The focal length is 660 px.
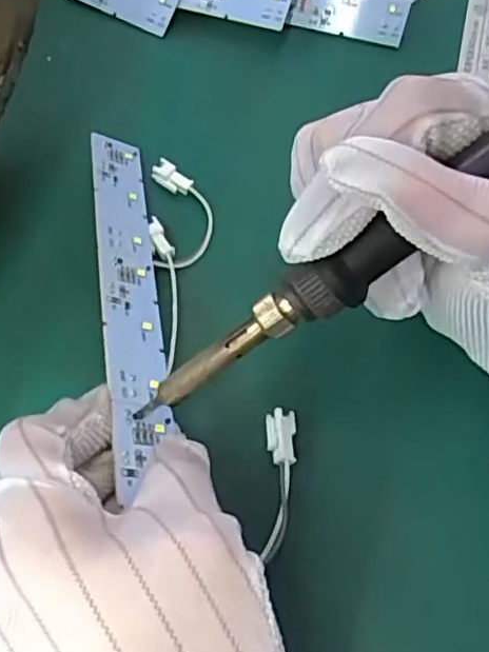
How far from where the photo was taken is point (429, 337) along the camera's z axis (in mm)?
255

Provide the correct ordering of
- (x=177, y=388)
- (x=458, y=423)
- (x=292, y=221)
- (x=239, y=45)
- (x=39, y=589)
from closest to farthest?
(x=39, y=589)
(x=292, y=221)
(x=177, y=388)
(x=458, y=423)
(x=239, y=45)

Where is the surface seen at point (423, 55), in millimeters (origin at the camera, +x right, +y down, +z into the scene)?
(93, -142, 340)

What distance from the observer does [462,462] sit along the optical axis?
0.834ft

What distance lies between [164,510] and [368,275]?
84 mm

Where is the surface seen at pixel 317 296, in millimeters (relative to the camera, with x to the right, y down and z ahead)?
(21, -9, 191)

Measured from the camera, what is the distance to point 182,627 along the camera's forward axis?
0.509ft

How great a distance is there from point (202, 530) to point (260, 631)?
0.026 m

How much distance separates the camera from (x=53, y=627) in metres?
0.155

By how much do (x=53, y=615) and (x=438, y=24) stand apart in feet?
1.059

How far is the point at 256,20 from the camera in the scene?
0.326 metres

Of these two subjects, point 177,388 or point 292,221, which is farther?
point 177,388

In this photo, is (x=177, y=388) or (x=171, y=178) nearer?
(x=177, y=388)

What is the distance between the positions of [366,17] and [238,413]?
217 mm

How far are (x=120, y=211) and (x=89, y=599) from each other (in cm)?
16.2

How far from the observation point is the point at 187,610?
157 mm

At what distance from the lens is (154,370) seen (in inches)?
9.54

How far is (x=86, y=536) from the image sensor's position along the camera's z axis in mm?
168

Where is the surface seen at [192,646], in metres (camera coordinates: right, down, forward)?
(-0.012, 0.069, 0.154)

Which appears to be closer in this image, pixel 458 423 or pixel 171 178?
pixel 458 423

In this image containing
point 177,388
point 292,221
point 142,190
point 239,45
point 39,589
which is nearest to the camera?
point 39,589

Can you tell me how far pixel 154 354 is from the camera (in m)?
0.247

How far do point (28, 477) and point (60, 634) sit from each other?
0.133 feet
